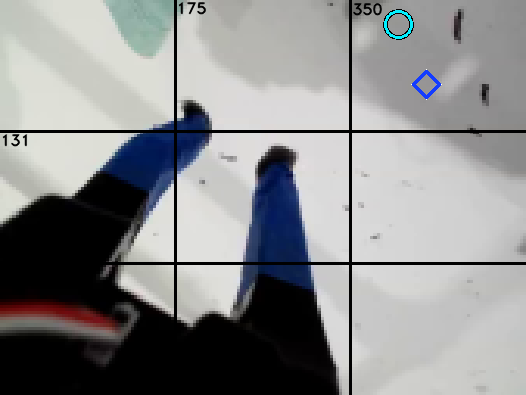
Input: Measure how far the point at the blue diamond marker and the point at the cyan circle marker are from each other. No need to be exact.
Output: 28 millimetres
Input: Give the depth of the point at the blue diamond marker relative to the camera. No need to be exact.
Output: 169 millimetres
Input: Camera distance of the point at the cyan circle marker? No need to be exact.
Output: 159 millimetres
